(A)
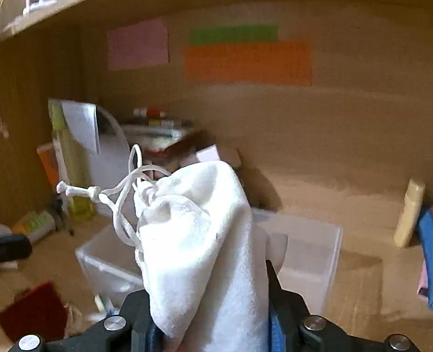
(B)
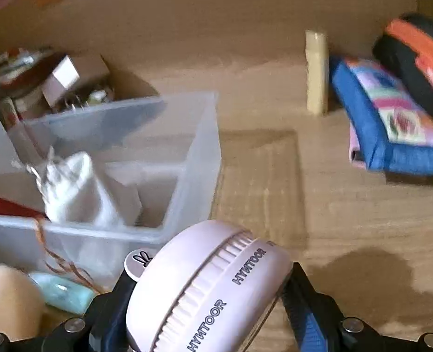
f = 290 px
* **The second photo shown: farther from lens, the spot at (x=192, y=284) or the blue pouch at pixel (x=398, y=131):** The blue pouch at pixel (x=398, y=131)
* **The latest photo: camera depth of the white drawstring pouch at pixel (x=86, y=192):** 0.183 meters
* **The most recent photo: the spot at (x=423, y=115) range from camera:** 0.197 meters
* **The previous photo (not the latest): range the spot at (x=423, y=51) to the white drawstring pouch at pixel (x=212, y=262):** 0.402 meters
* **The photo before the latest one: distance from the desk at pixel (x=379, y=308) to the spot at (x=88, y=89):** 0.659 meters
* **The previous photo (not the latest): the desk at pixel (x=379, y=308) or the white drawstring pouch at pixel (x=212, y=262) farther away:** The desk
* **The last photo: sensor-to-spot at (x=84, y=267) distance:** 0.173 meters
